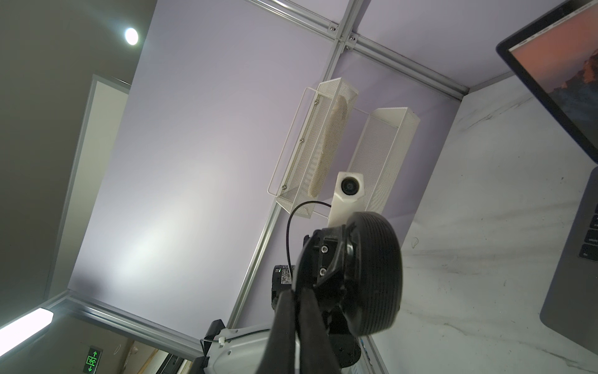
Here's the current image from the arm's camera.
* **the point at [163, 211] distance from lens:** 66.7 cm
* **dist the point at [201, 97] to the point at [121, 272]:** 58.8 cm
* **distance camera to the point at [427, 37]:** 51.7 cm
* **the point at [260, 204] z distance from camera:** 66.4 cm
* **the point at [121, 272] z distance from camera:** 68.3 cm
